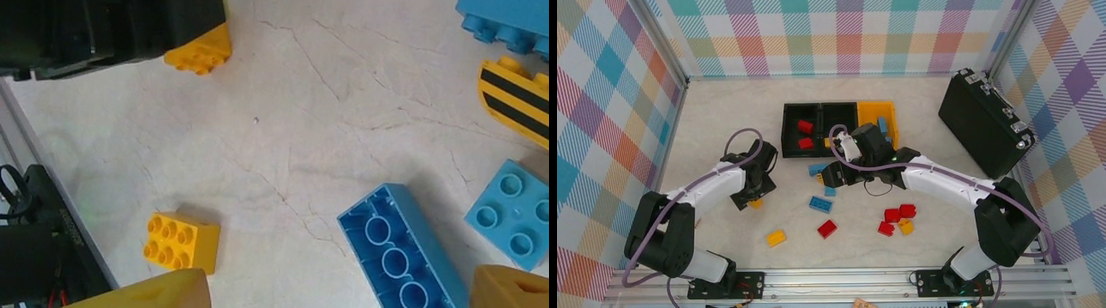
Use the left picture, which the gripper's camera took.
Tell me the sideways distance I'd have to cover to line up with the light-blue four-stud square at x=524, y=211. [inches] Roughly is fine.
right 3
The long blue brick at x=548, y=21 — how much sideways and how much up or down to line up (inches)? Roughly is fine.
right 3, up 1
The long blue brick at x=548, y=21: how far in front of the fingers, along the direction the hand points (inches)? Roughly is fine.
4
What distance is the light-blue four-stud square at x=524, y=211 from the camera at (inches)? Roughly is fine.
7
